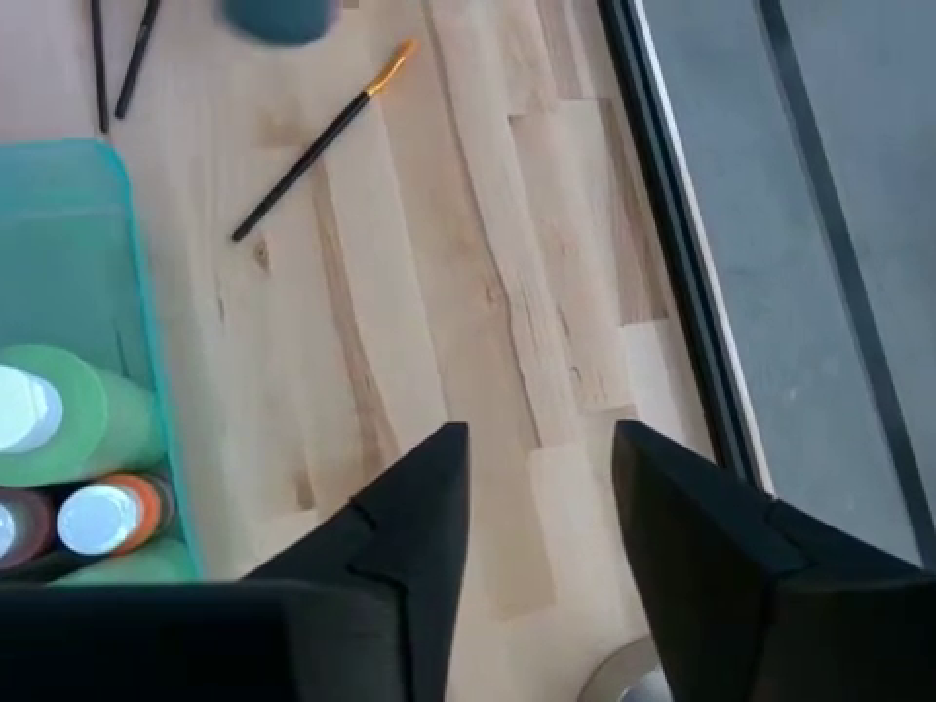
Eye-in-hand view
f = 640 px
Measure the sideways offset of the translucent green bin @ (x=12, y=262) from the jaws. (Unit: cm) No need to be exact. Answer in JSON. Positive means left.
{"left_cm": 27}
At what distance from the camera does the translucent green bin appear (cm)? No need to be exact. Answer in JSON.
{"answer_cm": 34}
